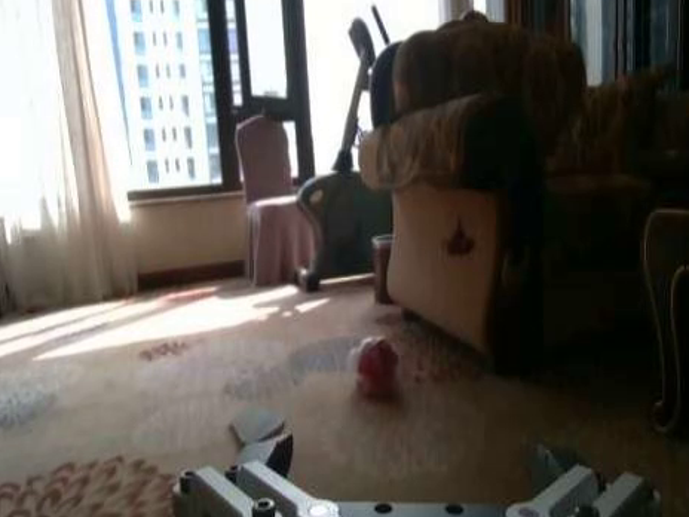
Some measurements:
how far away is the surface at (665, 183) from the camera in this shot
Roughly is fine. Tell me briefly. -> The distance from the camera to the surface at (665, 183) is 42 inches.
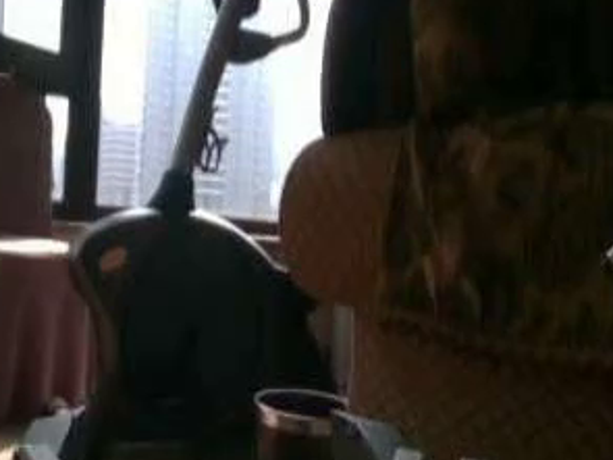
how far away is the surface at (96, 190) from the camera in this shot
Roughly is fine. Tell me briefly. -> The distance from the camera to the surface at (96, 190) is 112 inches.
